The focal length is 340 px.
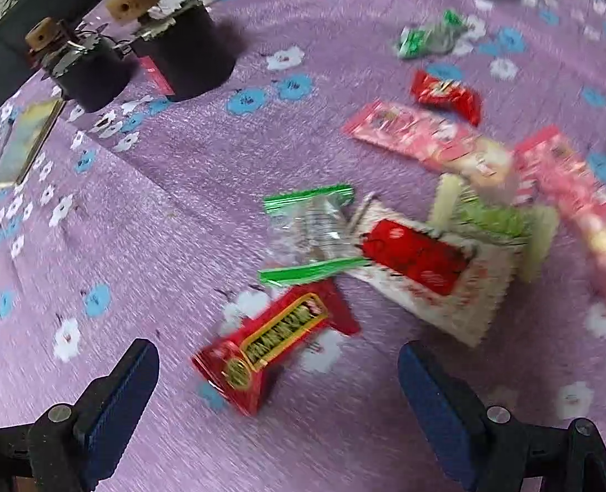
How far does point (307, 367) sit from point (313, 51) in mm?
196

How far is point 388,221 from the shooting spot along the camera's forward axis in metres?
0.137

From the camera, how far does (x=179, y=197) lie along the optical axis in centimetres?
17.6

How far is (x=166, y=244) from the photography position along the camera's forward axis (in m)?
0.166

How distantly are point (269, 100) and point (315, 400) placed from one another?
0.542ft

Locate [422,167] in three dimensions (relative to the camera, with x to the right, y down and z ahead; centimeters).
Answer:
(5.8, -3.7, 15.5)

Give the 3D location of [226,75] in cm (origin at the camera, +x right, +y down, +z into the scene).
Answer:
(-5.0, -11.6, 20.7)

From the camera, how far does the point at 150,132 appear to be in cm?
20.2

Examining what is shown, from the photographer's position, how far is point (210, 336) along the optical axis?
0.469 feet

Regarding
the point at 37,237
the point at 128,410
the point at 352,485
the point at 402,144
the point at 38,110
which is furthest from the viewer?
the point at 38,110

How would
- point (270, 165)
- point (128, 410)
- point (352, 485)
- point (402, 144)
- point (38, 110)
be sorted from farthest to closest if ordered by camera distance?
point (38, 110) → point (270, 165) → point (402, 144) → point (352, 485) → point (128, 410)

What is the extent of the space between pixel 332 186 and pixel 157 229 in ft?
0.310

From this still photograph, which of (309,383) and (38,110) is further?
(38,110)

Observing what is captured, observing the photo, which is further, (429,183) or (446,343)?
(429,183)

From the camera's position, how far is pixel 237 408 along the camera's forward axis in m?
0.126

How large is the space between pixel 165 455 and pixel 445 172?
180mm

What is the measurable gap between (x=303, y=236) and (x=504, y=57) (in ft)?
0.626

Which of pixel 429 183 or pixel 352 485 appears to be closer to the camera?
pixel 352 485

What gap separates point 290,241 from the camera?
13.9 cm

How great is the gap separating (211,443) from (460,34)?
28.9 cm

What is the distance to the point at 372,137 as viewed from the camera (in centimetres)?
14.9

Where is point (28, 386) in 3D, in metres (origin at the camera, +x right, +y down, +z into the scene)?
(-0.169, 0.088, 0.147)

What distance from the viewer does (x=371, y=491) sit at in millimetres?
104
